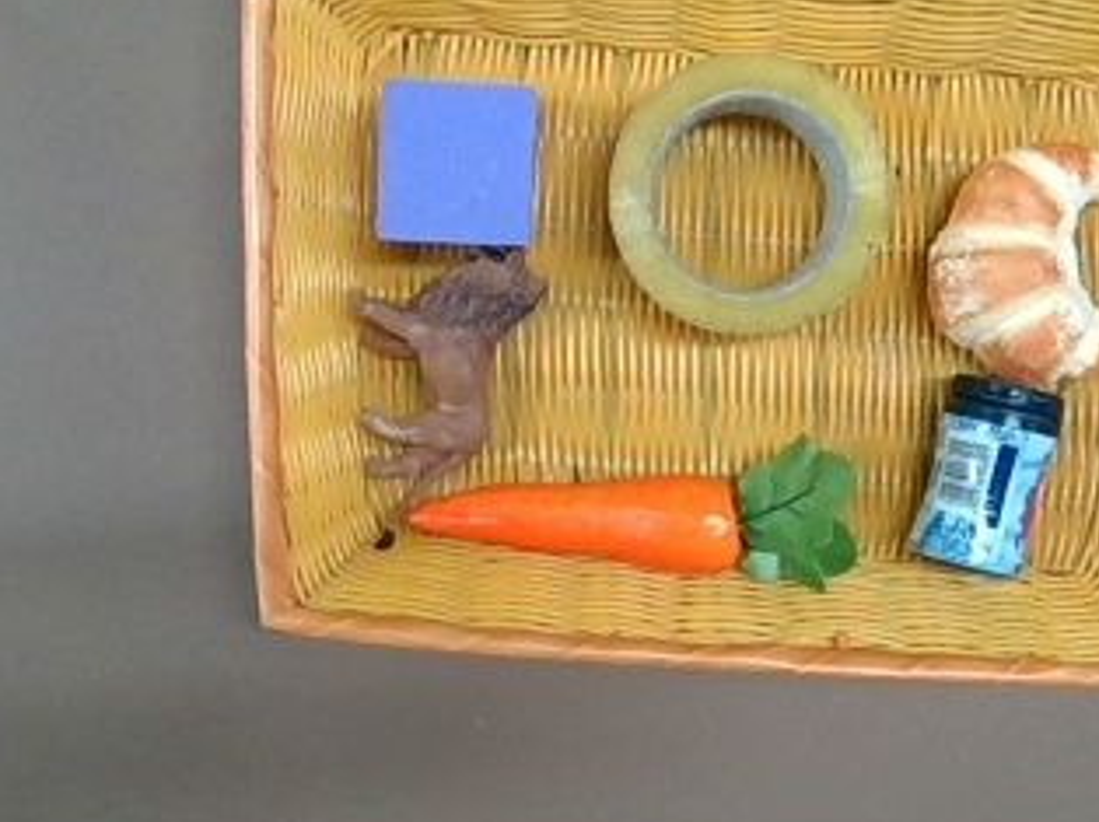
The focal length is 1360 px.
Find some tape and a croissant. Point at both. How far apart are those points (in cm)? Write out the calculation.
Tape: at (775, 89), depth ≈ 53.3 cm
Croissant: at (1009, 299), depth ≈ 54.2 cm
Offset across the image ≈ 12.5 cm
Depth offset = 54.2 − 53.3 = 0.9 cm
Distance = √(offset across the image² + depth offset²) = √(12.5² + 0.9²) = 12.5 cm
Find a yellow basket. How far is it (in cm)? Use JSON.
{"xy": [978, 47], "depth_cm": 55.6}
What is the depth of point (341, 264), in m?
0.567
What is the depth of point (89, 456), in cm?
60.0
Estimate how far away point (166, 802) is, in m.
0.616
